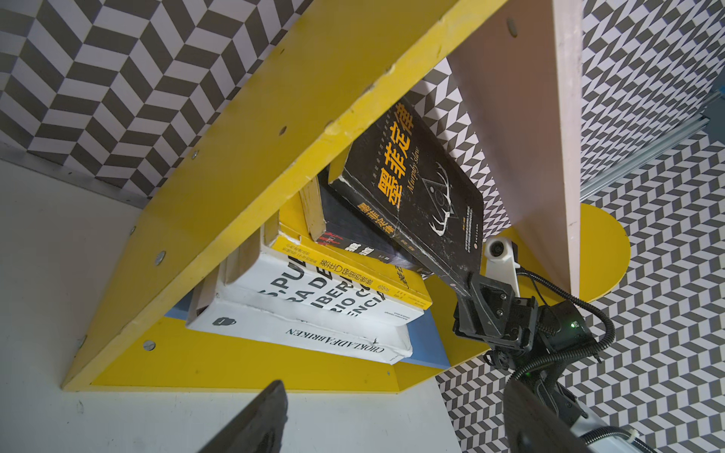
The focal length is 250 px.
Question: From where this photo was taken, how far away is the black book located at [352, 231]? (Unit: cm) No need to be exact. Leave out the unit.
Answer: 20

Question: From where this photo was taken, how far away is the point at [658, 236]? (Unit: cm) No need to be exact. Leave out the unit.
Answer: 68

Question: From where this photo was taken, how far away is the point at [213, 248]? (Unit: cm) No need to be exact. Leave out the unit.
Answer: 15

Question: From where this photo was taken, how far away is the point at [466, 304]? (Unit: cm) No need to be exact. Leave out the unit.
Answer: 32

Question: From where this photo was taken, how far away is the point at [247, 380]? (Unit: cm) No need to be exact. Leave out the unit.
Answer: 33

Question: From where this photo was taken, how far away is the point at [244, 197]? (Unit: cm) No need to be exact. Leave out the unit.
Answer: 14

